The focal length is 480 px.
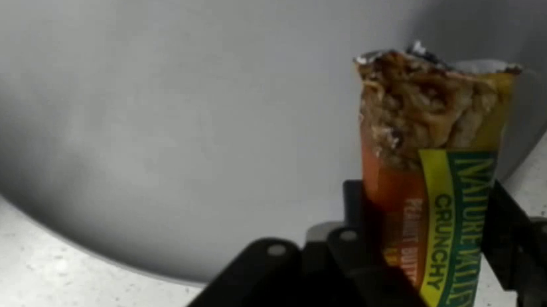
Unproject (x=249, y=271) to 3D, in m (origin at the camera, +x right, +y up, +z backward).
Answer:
(-0.005, -0.027, -0.111)

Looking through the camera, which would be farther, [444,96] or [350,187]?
[350,187]

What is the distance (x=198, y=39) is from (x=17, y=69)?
0.072 m

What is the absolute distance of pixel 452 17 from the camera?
184 millimetres

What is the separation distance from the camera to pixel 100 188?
21.8 cm

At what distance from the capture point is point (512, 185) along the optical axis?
0.691 feet

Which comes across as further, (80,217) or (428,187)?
(80,217)

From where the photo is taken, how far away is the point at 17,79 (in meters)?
0.205

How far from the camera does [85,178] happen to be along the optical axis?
0.713 ft

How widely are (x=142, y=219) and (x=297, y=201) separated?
0.224ft

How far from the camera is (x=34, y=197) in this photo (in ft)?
0.707

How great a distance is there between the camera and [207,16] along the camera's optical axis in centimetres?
19.3

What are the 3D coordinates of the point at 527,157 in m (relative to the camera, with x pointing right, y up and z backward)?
(0.106, -0.002, -0.191)

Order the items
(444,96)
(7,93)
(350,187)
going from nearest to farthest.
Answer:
(444,96) < (350,187) < (7,93)

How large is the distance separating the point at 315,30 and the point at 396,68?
70 mm

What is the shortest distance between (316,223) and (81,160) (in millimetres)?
103

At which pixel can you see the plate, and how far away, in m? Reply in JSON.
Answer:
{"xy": [169, 89], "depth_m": 0.204}

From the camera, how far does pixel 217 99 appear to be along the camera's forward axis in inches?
8.03
